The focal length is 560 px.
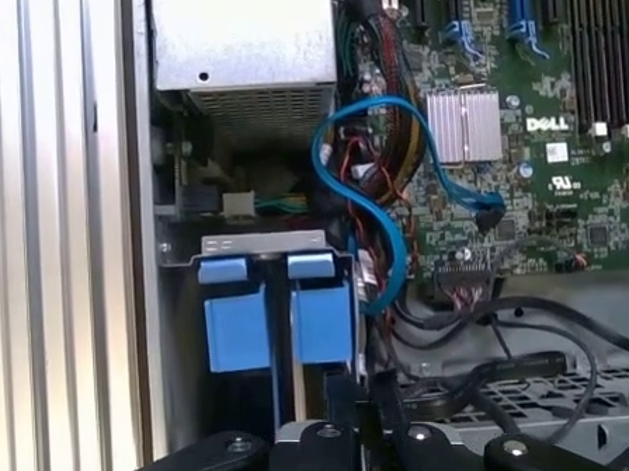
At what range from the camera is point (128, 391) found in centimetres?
34.2

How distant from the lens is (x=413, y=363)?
34.3 cm

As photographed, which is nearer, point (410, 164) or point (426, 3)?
point (410, 164)

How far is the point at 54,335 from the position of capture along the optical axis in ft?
1.113

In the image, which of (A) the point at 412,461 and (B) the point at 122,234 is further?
(B) the point at 122,234

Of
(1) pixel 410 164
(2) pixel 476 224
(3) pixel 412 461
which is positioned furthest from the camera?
(2) pixel 476 224

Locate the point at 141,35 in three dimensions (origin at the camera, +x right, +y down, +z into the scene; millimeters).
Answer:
(-58, -67, 185)

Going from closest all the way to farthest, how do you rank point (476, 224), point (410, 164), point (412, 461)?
1. point (412, 461)
2. point (410, 164)
3. point (476, 224)

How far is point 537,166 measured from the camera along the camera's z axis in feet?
1.120

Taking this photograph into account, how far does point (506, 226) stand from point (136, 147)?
0.775 feet

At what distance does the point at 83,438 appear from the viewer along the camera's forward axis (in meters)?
0.339

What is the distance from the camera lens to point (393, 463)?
0.107m

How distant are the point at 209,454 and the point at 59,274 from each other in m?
0.278

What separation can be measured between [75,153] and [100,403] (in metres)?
0.155

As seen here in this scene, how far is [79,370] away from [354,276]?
22.0 cm

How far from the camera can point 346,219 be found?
0.896 ft

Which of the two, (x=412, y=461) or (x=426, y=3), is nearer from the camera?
(x=412, y=461)

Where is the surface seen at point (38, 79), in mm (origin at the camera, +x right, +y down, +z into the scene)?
(-172, -98, 343)

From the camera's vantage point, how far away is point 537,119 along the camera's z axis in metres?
0.341

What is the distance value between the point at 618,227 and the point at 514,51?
0.128 metres

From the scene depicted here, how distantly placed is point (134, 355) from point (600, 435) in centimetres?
26.0

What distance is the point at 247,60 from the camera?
189 mm

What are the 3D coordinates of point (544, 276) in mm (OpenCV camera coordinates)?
(146, 26, 352)
